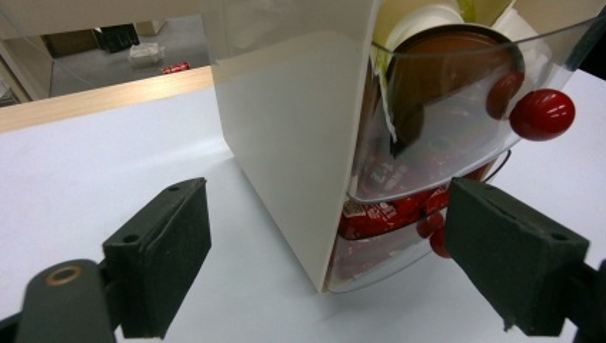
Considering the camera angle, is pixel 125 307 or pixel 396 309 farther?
pixel 396 309

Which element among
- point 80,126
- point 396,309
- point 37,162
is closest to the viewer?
point 396,309

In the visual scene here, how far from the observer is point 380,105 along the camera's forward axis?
86mm

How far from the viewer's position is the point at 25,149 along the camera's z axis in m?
0.281

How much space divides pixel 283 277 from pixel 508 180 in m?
0.217

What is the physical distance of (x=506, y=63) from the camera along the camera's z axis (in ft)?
0.281

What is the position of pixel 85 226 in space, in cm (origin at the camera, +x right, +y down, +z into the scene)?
(-16.1, 4.0, 22.7)

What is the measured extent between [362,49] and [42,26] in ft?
5.408

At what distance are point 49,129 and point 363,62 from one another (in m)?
0.348

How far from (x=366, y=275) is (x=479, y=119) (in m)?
0.104

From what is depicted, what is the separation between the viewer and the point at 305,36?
9.8 centimetres

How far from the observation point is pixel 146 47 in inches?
71.42

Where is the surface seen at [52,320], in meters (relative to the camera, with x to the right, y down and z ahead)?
(-0.040, 0.024, 0.049)

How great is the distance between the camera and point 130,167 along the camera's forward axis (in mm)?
270

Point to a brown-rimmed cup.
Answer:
[445,73]

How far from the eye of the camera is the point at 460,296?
0.658ft

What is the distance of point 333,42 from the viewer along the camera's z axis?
85 millimetres

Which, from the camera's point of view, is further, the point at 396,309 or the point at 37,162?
the point at 37,162
